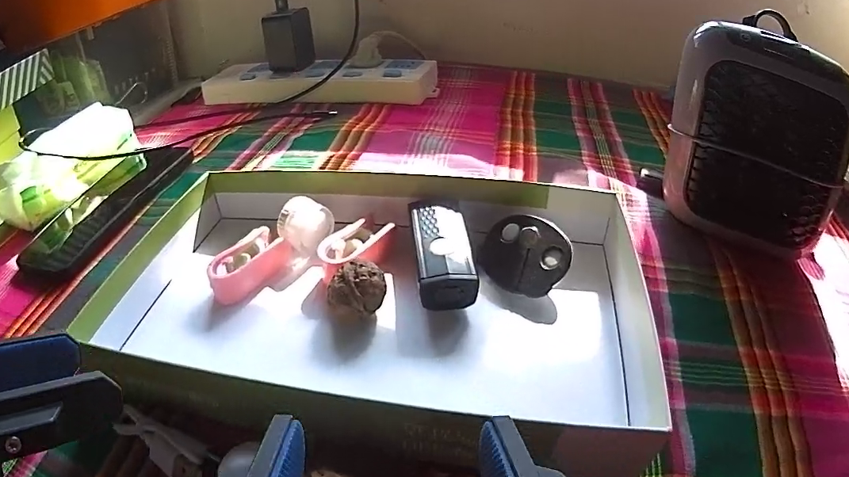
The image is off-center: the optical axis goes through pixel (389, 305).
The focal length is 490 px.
Operator: In cm, what is the displacement from the camera's optical center to the black remote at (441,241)? Use the axes x right, y down, z forward.
Robot: (2.6, -3.1, 23.0)
